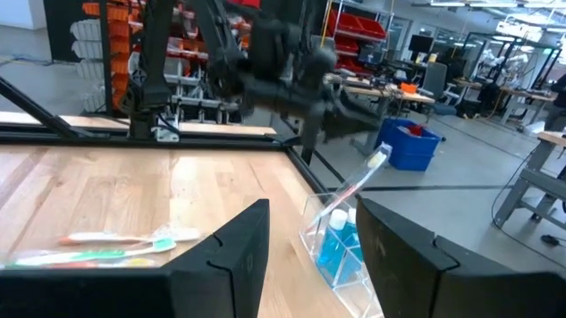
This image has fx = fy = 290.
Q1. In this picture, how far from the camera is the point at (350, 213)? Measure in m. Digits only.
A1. 0.431

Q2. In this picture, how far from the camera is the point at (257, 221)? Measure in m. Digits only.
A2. 0.083

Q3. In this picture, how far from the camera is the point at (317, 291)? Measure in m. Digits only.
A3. 0.399

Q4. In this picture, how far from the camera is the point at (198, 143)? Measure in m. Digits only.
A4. 0.723

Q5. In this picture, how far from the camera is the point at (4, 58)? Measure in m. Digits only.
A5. 3.653

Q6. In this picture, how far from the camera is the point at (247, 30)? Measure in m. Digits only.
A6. 2.170

